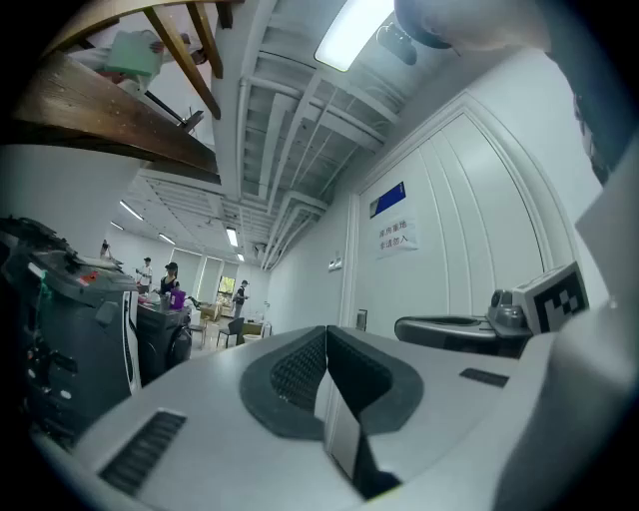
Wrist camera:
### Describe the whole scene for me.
A gripper with dark jaws points into a bright white room with exposed pipes and strip lights on the ceiling. A closed white door with signs on it is on the right, and dark bags or cases are on the left. Several people are in the background, and there is a wooden structure at the upper left.

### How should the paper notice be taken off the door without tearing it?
Peel it slowly from a corner.

### What is the distance between the camera and the spot at pixel (426, 280)? Report lengths in centimetres.
roughly 53.0 centimeters

### What is the distance between the camera and the spot at pixel (366, 179)? Report lengths in centimetres.
roughly 103.5 centimeters

### For this image, determine the depth of the lock plate seen at (362, 320). Report lengths in centimetres.
roughly 78.9 centimeters

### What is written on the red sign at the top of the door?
The sign at the top of the door is blue, not red, and its writing is too small to read.

